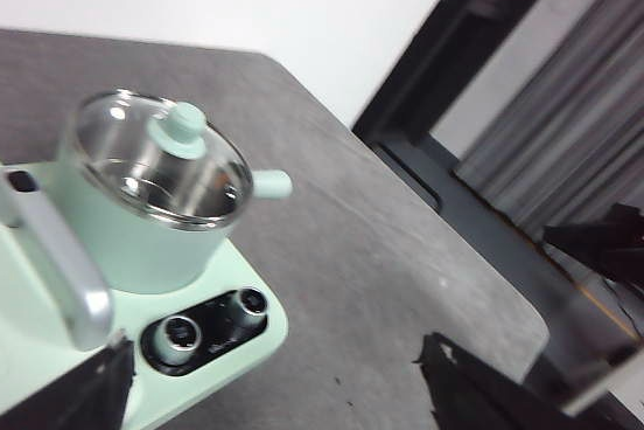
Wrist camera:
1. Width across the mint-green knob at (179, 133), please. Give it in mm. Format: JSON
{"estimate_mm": 42}
